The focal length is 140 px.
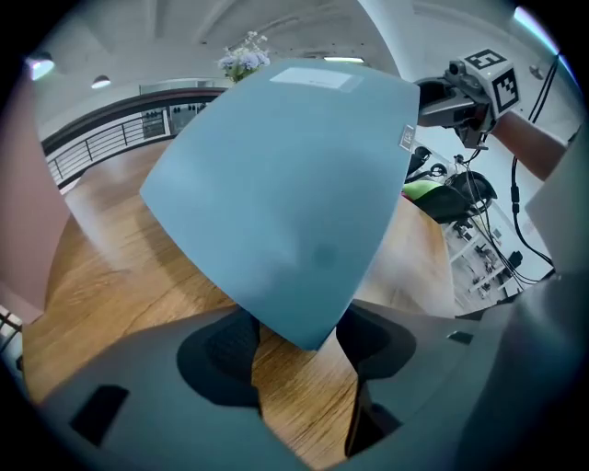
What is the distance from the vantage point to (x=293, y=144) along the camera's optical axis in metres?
0.081

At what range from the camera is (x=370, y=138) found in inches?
2.98

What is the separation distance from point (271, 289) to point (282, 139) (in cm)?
9.4

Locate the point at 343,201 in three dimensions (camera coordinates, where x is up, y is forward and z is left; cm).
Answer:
(1.8, 7.2, -2.6)

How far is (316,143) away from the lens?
7.9 centimetres

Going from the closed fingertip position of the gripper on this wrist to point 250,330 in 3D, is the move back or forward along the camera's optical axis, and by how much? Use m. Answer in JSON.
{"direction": "back", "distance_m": 0.038}

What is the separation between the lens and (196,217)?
0.082 meters

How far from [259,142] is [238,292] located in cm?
9.8

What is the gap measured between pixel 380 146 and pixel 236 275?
12.0cm

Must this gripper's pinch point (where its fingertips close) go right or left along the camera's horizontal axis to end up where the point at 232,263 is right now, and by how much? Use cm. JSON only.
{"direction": "left", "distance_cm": 4.4}

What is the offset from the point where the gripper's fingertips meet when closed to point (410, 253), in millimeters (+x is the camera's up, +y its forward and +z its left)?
(16, 115, -217)

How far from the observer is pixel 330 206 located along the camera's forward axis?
73 millimetres

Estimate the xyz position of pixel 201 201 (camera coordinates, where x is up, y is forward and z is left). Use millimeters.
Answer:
(22, 84, 65)

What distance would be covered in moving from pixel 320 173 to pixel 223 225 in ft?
0.216

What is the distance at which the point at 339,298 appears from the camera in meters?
0.067

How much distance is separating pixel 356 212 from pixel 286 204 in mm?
38

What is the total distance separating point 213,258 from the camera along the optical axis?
7.7cm

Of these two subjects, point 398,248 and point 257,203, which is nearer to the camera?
point 257,203

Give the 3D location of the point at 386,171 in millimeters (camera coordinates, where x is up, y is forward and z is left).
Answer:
(38, 72, -55)

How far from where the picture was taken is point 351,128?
0.258ft

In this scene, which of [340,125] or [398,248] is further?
[398,248]

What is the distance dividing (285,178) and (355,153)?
0.047 meters

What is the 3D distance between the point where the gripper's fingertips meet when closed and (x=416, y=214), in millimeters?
478

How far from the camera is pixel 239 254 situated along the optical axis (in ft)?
0.247
